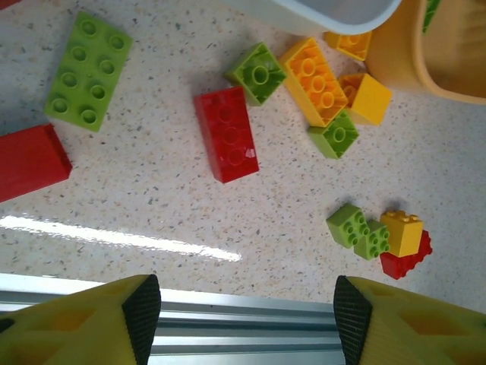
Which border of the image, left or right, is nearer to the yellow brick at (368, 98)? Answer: right
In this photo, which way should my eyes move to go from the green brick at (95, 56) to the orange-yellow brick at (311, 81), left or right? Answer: right
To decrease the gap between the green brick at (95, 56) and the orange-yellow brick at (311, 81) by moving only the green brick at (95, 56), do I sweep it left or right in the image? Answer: right
